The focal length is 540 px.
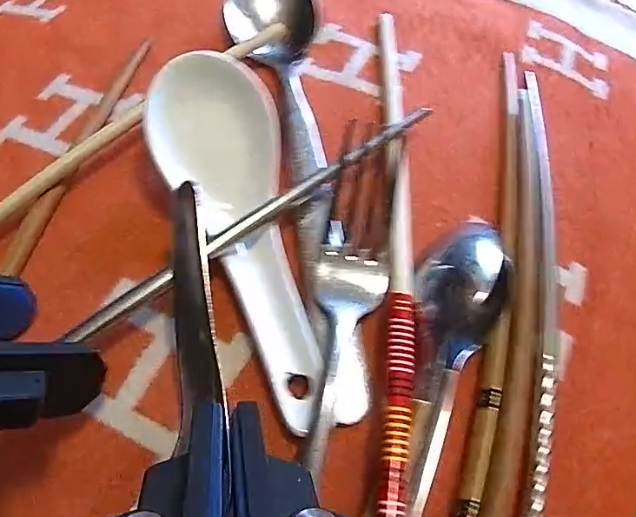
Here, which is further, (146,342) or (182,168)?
(182,168)

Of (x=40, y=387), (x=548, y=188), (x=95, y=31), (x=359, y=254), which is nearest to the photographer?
(x=40, y=387)

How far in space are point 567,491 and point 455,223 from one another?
9.1 centimetres

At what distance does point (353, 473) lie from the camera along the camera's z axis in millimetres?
127

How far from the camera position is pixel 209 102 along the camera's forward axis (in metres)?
0.169

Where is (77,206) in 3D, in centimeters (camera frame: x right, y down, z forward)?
(-8.0, -1.8, 16.5)

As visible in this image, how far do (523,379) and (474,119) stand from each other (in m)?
0.108

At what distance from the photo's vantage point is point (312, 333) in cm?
14.2

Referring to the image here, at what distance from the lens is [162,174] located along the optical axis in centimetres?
16.1

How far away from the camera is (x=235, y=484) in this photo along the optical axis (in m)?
0.088

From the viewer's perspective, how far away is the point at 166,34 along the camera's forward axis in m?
0.219

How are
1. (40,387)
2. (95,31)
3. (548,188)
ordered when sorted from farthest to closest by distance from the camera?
(95,31) → (548,188) → (40,387)

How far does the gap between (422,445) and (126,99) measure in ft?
0.540

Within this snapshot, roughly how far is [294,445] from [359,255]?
58 mm

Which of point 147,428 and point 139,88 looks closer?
point 147,428

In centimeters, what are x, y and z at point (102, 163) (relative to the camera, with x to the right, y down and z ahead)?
(-7.5, -3.4, 17.5)

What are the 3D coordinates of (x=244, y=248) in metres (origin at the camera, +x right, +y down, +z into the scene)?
(-0.021, -0.003, 0.154)

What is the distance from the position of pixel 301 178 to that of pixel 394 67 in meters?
0.074

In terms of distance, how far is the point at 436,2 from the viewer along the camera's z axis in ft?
0.821

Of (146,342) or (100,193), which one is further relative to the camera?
(100,193)

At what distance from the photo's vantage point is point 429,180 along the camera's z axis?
18.2 centimetres

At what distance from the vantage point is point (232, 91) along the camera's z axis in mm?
170
